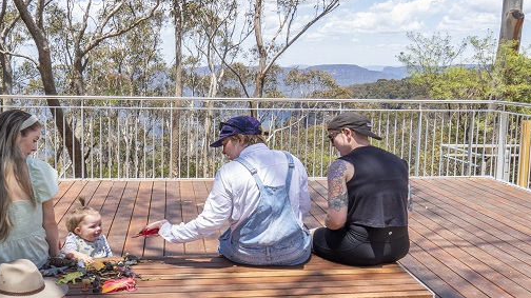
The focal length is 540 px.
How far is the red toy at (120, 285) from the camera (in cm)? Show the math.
Endpoints: (101, 286), (136, 283)
Physical size ~ 14.2 cm
Apparent size = sqrt((136 - 101)**2 + (286 - 283)**2) = 35 px
Distance from the camera = focal length * physical size / apparent size = 540 * 14.2 / 35 = 219.1 cm
